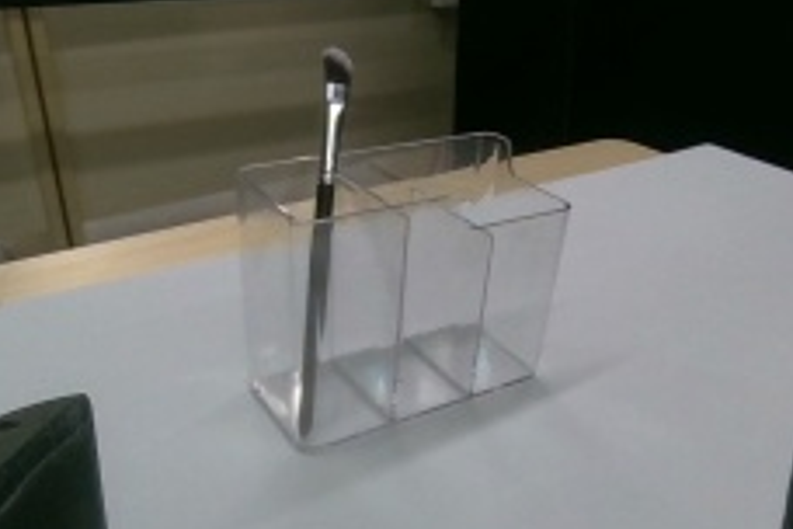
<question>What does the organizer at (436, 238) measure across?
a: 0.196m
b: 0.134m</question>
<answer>b</answer>
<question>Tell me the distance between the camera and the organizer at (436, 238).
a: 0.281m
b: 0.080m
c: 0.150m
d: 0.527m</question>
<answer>a</answer>
